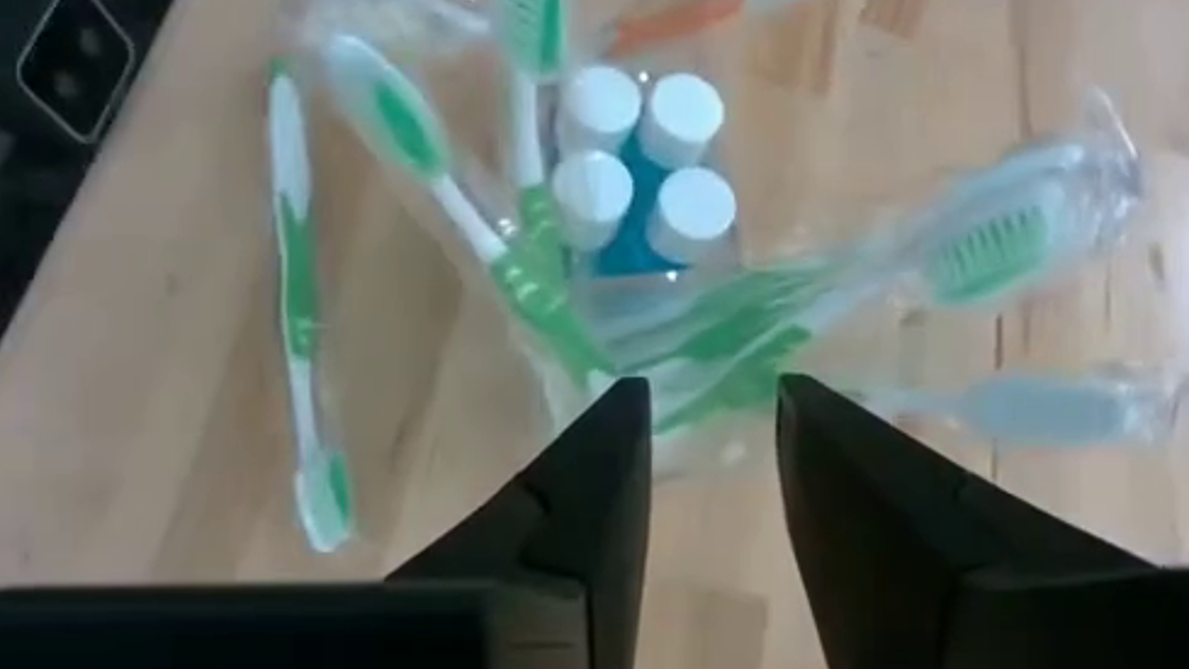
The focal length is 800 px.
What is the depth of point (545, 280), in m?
0.227
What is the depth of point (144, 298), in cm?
27.2
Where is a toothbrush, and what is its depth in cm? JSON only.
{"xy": [324, 499], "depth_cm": 25.8}
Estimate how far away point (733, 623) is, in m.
0.280
